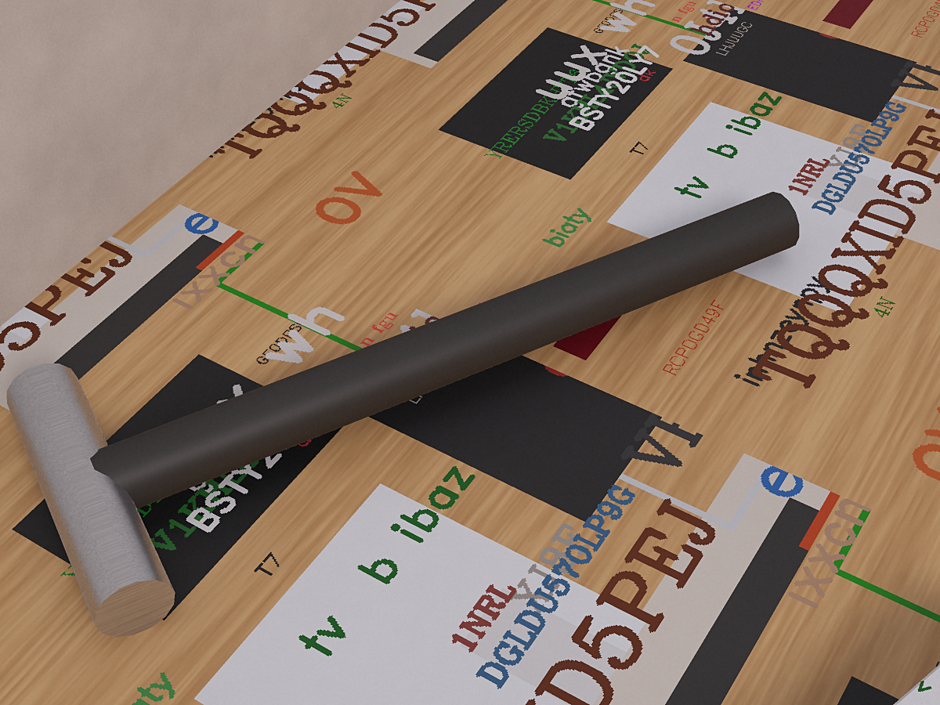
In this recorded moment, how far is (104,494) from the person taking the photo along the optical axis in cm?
46.4

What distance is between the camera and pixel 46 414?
0.489 meters

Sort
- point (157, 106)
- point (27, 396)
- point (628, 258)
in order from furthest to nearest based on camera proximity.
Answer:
1. point (157, 106)
2. point (628, 258)
3. point (27, 396)

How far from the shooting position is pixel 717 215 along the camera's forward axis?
1.841 feet

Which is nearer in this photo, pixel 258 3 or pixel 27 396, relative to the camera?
pixel 27 396

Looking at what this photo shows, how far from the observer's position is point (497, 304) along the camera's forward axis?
0.525 metres

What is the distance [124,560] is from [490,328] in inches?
6.31

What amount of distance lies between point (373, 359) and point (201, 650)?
12.2 centimetres

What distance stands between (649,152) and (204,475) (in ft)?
0.869

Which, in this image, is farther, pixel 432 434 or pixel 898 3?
pixel 898 3

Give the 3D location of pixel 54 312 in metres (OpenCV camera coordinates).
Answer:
(-0.171, -0.017, 0.564)

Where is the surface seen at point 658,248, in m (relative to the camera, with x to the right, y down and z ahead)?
(0.075, -0.041, 0.545)

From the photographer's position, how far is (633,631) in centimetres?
45.2

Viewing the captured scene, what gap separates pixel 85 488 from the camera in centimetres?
46.5

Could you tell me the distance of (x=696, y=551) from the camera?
0.474 metres

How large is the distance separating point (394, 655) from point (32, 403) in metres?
0.162

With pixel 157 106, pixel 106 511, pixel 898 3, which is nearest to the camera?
pixel 106 511

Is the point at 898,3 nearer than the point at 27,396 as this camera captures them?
No

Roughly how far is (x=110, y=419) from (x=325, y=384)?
88mm

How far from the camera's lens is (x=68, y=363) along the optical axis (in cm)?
54.3

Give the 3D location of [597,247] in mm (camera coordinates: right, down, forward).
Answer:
(54, -45, 585)

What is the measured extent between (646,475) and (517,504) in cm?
4.9

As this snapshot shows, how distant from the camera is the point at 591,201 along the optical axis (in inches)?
23.86
